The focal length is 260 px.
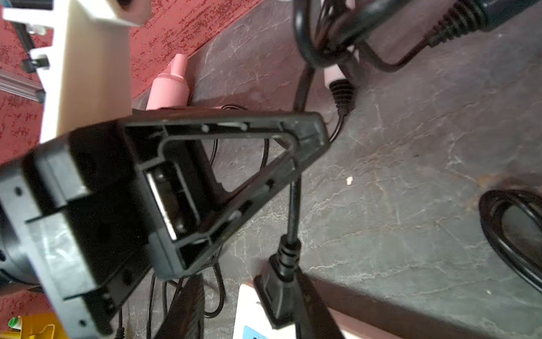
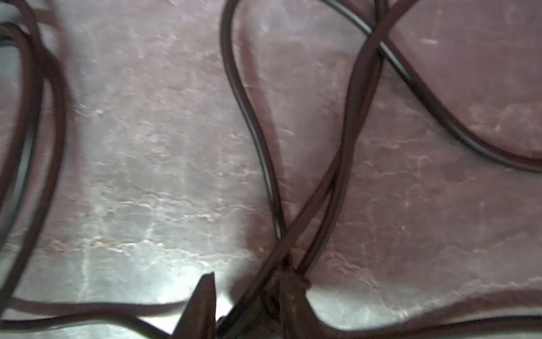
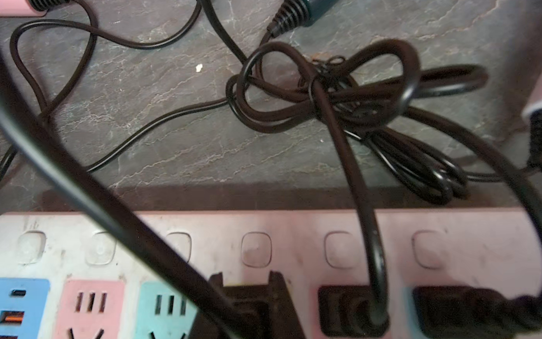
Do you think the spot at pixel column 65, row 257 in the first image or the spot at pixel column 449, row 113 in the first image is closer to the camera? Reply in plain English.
It's the spot at pixel column 65, row 257 in the first image.
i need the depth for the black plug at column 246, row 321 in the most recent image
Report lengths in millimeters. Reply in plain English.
I'd say 73 millimeters.
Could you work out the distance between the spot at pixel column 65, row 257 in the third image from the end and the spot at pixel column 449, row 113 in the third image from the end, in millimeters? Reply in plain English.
My estimate is 251 millimeters.
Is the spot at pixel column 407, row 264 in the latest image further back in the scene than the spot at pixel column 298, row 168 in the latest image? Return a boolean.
False
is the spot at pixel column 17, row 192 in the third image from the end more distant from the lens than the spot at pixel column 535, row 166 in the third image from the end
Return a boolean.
False
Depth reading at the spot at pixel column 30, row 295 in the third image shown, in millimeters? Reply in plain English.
That's 132 millimeters.
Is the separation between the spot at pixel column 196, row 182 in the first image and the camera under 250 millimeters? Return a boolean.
True
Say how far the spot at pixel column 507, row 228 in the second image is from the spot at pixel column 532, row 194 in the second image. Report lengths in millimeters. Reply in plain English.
About 15 millimeters apart.
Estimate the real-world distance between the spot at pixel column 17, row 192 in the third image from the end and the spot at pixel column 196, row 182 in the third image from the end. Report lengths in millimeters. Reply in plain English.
It's about 59 millimeters.
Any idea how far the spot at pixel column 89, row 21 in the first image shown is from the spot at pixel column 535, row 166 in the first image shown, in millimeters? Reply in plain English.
Around 260 millimeters.
